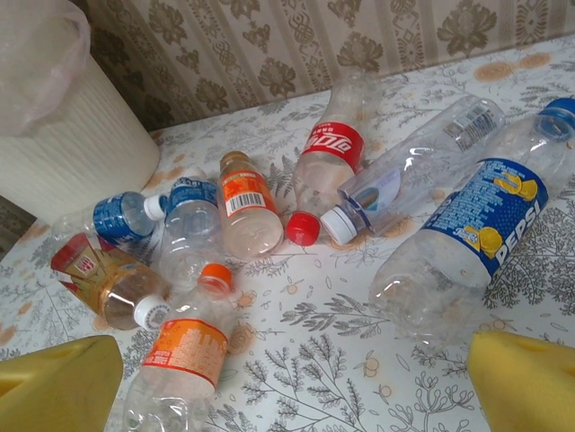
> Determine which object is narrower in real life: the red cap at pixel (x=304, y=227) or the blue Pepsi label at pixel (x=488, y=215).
red cap
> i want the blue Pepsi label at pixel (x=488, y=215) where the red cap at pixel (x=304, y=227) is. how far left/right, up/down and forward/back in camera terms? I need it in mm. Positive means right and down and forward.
-117, 10, 83
